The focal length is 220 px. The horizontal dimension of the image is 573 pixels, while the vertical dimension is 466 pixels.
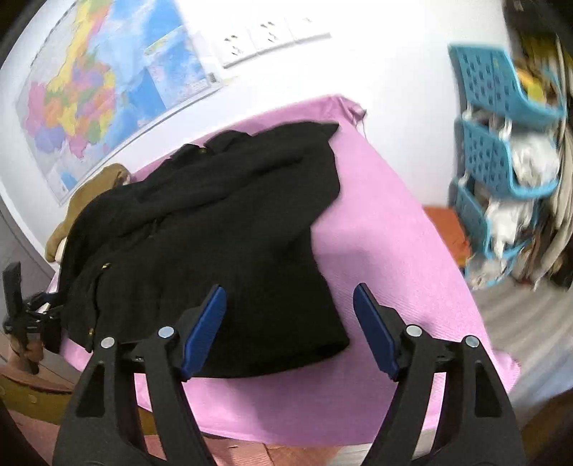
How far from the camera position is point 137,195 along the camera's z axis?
368mm

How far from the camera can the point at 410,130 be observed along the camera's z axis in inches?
20.01

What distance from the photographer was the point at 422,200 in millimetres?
683

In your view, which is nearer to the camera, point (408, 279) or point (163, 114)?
point (408, 279)

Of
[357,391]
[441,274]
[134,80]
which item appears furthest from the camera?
[134,80]

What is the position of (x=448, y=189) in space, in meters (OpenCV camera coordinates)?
(0.583, -0.153, 0.647)

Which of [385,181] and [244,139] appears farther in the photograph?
[244,139]

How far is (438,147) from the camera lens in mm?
538

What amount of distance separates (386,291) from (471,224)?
649 millimetres

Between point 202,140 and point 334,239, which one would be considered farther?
point 202,140

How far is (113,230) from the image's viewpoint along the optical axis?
0.34 metres

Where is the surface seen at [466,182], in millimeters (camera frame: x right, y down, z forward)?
(570, -157, 531)

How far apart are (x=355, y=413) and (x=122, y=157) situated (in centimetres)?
77.5

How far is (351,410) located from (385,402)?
2.3 cm

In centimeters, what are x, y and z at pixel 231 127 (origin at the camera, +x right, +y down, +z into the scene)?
(-14.6, -26.2, 50.0)

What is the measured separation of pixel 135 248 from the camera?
28.1cm

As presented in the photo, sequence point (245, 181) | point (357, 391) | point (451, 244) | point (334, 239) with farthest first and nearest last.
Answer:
point (451, 244)
point (245, 181)
point (334, 239)
point (357, 391)

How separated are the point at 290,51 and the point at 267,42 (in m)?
0.06

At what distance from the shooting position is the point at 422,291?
5.64 inches

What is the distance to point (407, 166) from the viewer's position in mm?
592

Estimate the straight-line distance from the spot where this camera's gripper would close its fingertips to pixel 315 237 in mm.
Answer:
92

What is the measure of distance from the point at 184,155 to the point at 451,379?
0.52m

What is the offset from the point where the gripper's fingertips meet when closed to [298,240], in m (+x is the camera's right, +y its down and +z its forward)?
(0.008, -0.028, 0.077)

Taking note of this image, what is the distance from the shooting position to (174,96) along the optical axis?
423 millimetres

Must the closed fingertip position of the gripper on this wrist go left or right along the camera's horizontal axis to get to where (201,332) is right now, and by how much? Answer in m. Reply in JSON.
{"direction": "left", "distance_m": 0.036}

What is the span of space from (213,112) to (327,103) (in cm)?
27.9

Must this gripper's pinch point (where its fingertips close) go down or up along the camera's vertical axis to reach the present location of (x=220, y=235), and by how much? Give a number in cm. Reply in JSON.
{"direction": "up", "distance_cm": 3.2}
